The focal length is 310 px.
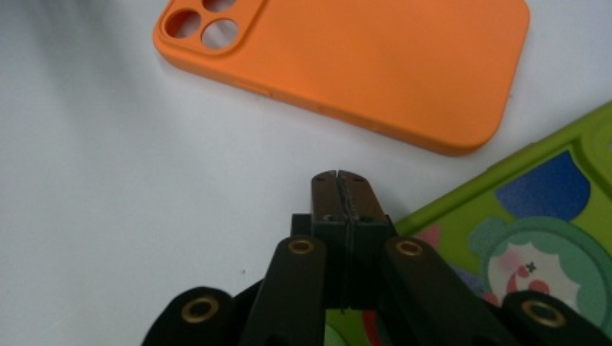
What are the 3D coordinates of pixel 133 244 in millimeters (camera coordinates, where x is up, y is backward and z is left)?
(-30, -130, 72)

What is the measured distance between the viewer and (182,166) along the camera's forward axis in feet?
0.45

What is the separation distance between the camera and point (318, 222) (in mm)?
73

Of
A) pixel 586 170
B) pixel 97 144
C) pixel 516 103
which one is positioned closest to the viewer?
pixel 586 170

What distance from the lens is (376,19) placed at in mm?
131

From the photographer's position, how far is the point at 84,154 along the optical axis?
0.15 meters

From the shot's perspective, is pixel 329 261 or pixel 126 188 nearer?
pixel 329 261

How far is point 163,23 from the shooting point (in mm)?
144

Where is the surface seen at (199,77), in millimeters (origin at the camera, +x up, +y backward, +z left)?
(46, -150, 51)

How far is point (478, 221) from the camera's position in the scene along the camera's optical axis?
0.10 metres

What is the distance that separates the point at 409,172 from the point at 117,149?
5.12 inches

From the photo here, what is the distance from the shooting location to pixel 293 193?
127 millimetres

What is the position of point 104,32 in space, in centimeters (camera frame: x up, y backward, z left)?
(7.6, -16.8, 10.9)

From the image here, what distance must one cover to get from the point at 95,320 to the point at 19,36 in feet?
0.54

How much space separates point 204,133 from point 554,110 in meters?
0.14

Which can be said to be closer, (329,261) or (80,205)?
(329,261)

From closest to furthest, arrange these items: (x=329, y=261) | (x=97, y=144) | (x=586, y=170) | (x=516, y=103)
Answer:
(x=329, y=261) < (x=586, y=170) < (x=516, y=103) < (x=97, y=144)

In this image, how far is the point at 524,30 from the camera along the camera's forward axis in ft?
0.39

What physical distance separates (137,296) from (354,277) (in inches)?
3.75

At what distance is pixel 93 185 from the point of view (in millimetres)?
141

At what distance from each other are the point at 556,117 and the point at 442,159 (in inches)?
1.86

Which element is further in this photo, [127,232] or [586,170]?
[127,232]

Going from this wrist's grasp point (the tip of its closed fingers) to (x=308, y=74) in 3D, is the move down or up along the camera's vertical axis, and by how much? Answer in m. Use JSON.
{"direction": "up", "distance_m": 0.047}

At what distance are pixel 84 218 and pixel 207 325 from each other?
0.12 metres

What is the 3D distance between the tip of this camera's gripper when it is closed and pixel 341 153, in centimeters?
2.3

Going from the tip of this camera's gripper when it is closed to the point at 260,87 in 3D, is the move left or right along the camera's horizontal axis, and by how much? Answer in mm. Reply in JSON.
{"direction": "left", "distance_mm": 28}

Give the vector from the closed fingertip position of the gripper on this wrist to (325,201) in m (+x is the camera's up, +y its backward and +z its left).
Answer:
(-0.001, 0.029, 0.004)
